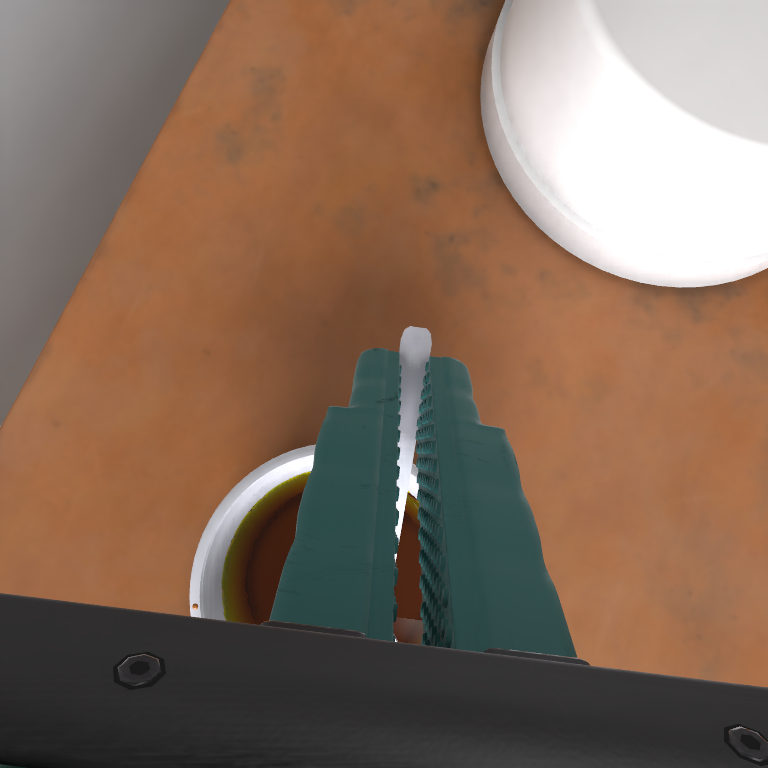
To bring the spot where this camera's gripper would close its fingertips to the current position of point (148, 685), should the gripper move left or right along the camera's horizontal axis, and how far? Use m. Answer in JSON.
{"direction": "left", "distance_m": 0.029}

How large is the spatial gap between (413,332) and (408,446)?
0.107 feet

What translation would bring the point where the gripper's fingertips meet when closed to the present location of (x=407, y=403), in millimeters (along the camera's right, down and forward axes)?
(0, 3, -3)

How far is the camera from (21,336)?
0.67 metres

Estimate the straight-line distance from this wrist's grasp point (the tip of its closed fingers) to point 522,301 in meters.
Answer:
0.19

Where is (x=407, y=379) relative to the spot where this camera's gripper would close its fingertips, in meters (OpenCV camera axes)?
(0.000, -0.004, -0.005)

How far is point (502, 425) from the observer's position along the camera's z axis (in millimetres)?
370

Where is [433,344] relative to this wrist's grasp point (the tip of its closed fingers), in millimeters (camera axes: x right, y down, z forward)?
(18, -23, 168)

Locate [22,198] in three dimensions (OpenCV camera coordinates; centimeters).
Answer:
(-28.9, -14.8, 58.5)

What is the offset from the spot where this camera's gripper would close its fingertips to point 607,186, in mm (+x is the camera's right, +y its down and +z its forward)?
(95, -92, 126)

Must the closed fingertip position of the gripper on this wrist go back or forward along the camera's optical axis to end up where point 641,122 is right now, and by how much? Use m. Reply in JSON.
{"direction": "forward", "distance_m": 0.087}

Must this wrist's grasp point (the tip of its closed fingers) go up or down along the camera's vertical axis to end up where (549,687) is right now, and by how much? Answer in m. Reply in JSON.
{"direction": "down", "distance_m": 0.028}

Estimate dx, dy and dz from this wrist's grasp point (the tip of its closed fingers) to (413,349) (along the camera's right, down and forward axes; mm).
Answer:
(1, -12, -6)

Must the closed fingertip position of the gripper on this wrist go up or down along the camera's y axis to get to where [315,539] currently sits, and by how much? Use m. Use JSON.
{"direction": "down", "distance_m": 0.021}

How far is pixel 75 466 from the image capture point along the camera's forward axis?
1.169ft

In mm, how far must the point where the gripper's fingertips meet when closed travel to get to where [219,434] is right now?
179

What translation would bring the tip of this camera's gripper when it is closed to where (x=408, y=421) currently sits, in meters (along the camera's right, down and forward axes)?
(0.000, 0.008, -0.002)

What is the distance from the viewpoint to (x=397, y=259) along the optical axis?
38.3 cm
